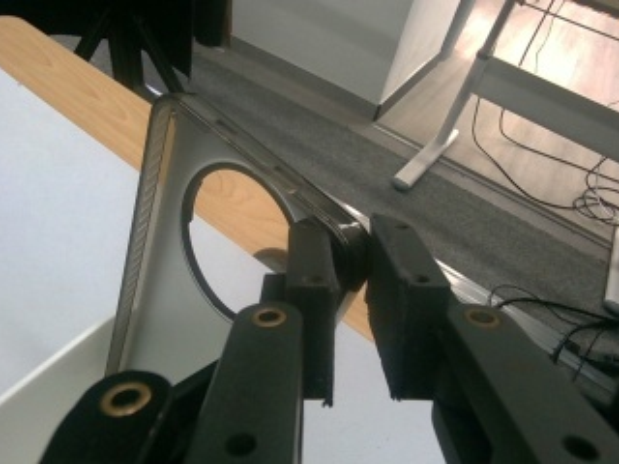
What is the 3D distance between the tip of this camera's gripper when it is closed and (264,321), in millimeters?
45

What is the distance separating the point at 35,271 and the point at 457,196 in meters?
1.419

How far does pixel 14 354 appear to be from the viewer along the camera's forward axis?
26.7 centimetres

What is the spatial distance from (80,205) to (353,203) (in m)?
1.086

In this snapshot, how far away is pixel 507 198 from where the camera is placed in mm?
1565

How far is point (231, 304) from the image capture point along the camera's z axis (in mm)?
319

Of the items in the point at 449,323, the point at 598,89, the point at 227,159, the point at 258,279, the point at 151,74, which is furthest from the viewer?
the point at 598,89

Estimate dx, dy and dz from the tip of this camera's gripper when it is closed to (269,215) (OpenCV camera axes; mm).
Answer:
(-48, -23, 303)

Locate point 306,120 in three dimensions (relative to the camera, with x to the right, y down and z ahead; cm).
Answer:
(-1.1, -43.5, 164.2)

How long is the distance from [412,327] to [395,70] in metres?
1.721

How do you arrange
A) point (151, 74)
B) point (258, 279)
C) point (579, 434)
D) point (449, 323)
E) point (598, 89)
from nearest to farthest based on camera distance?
1. point (579, 434)
2. point (449, 323)
3. point (258, 279)
4. point (151, 74)
5. point (598, 89)

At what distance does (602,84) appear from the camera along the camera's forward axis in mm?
2384

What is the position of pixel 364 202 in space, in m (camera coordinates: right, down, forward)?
(0.183, -0.100, 1.399)

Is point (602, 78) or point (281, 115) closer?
point (281, 115)

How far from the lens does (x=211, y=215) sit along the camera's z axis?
15.79 inches

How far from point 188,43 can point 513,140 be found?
1.394m

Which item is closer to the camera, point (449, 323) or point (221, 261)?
point (449, 323)

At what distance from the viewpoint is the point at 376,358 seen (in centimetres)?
31.0

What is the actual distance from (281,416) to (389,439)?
0.256 meters

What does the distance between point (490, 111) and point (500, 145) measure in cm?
27.8

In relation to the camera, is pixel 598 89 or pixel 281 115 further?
pixel 598 89

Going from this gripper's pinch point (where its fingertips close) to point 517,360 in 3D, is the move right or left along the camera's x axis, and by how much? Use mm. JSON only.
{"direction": "right", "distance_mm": 21}

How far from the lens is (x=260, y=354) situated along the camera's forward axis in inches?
2.43

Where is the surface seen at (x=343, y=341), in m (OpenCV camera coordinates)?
(0.025, 0.082, 0.316)

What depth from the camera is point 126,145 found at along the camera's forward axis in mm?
446

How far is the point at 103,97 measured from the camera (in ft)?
1.619

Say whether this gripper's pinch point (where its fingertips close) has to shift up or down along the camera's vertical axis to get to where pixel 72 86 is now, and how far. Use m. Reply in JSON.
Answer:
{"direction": "up", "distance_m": 0.180}
